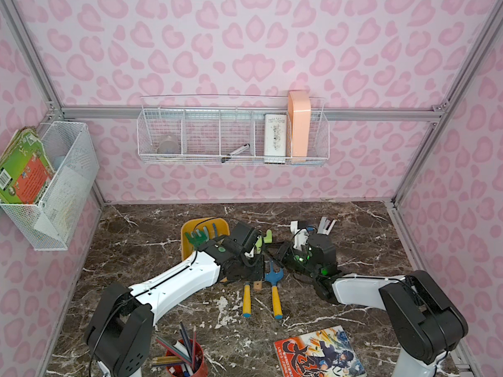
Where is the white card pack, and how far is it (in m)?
(274, 125), 0.938 m
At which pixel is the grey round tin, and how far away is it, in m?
(167, 146), 0.987 m
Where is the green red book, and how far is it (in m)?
(20, 174), 0.725 m
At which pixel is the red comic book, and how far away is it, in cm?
(317, 360), 82.8 cm
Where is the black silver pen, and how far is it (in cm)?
(224, 159), 92.6 cm
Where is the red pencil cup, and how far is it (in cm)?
(185, 362), 79.3 cm
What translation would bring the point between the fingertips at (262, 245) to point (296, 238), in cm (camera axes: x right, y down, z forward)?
8.7, -2.4, -5.7
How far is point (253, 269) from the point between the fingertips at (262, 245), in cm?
15.3
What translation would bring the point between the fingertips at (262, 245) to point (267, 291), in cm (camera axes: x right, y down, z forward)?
2.2, 14.8, 6.2
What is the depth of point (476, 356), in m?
0.888
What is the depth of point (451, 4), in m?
0.775
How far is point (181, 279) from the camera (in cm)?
55.1
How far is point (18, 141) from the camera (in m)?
0.706
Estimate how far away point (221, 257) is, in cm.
62.6
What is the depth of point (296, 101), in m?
0.837
